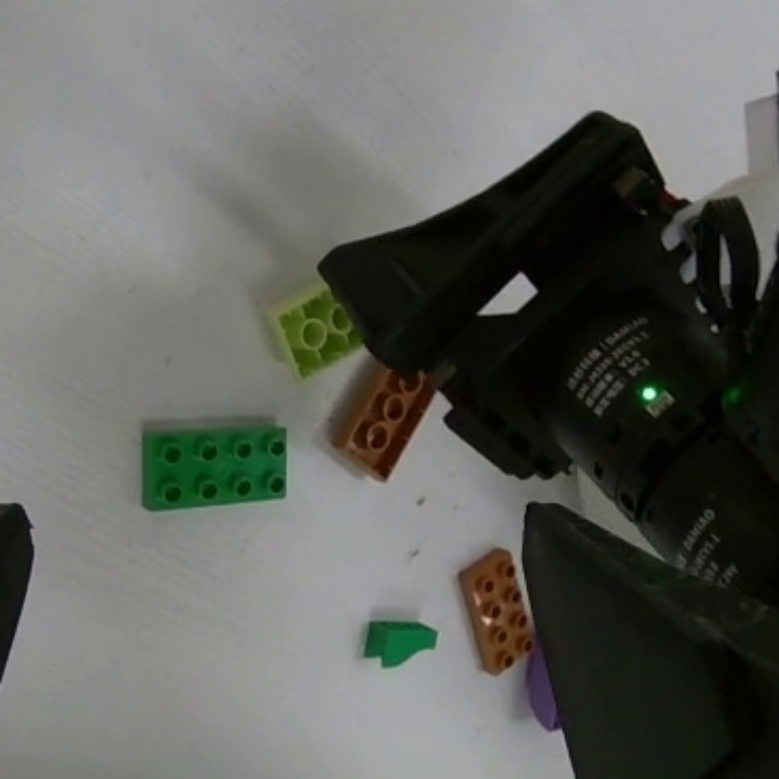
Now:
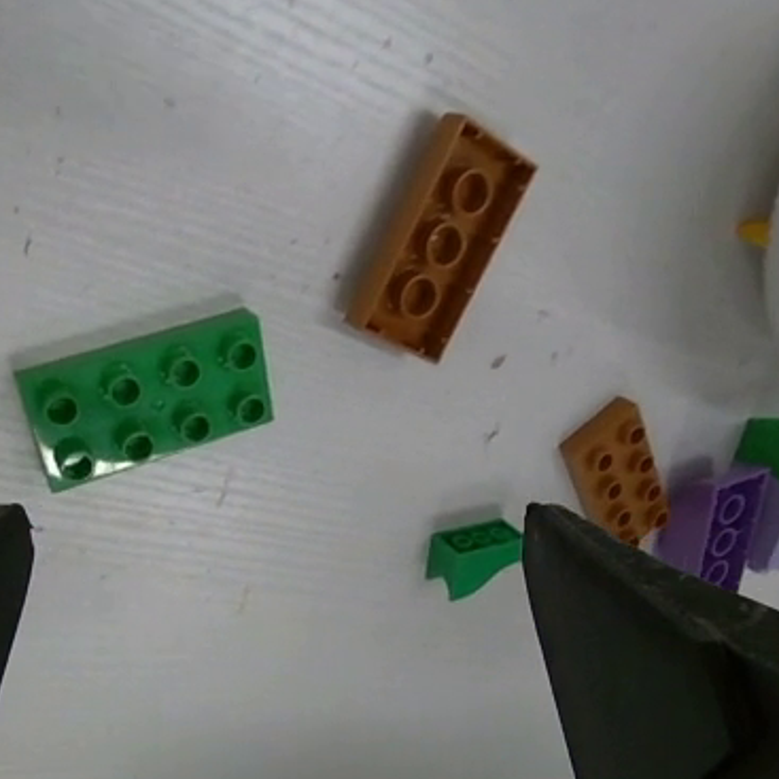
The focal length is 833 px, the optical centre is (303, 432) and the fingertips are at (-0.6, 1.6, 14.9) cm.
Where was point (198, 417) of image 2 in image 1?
[245, 480]
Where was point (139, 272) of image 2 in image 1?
[224, 390]
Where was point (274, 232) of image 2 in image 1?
[299, 385]
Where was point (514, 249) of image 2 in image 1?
[432, 426]
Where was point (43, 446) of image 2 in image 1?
[150, 478]
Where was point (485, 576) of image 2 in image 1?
[408, 653]
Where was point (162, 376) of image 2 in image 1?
[230, 448]
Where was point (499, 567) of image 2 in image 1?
[418, 649]
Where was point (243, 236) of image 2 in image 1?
[282, 383]
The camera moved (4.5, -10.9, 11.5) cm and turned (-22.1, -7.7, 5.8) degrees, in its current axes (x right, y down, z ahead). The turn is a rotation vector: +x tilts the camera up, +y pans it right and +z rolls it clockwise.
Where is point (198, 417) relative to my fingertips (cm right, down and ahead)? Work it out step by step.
In image 1: (245, 480)
Lens distortion: small
Corrected for the turn = (245, 480) rotated by (22.1, 7.7, -5.8) degrees = (347, 149)
Disparity in y = 149 - 417 = -268 px
Pixels from centre = 149 - 432 = -283 px
Depth = (focal length × move down - pixels from centre × move ahead) / disparity = (833 × (-10.9) - (-283) × 11.5) / (-268) = (-9079.7 - (-3254.5)) / (-268) = -5825.2 / (-268) = 21.7 cm
Right of the camera = (x - centre x) × depth / focal length = (198 - 303) × 21.7 / 833 = -2.7 cm
Down from the camera = (y - centre y) × depth / focal length = (417 - 432) × 21.7 / 833 = -0.4 cm
Offset = (right, down, depth) - fingertips = (-2.7, -0.4, 21.7) - (-0.6, 1.6, 14.9) = (-2.1, -2.0, 6.8) cm
Is that point where the fingertips would close? no
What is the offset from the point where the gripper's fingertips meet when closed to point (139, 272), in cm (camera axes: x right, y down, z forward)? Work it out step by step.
In image 1: (224, 390)
Lens distortion: small
Corrected for the turn = (224, 390) rotated by (22.1, 7.7, -5.8) degrees = (313, 48)
Disparity in y = 48 - 272 = -224 px
Pixels from centre = 48 - 432 = -384 px
Depth = (focal length × move down - pixels from centre × move ahead) / disparity = (833 × (-10.9) - (-384) × 11.5) / (-224) = (-9079.7 - (-4416)) / (-224) = -4663.7 / (-224) = 20.8 cm
Right of the camera = (x - centre x) × depth / focal length = (139 - 303) × 20.8 / 833 = -4.1 cm
Down from the camera = (y - centre y) × depth / focal length = (272 - 432) × 20.8 / 833 = -4.0 cm
Offset = (right, down, depth) - fingertips = (-4.1, -4.0, 20.8) - (-0.6, 1.6, 14.9) = (-3.5, -5.6, 5.9) cm
Is that point where the fingertips would close? no
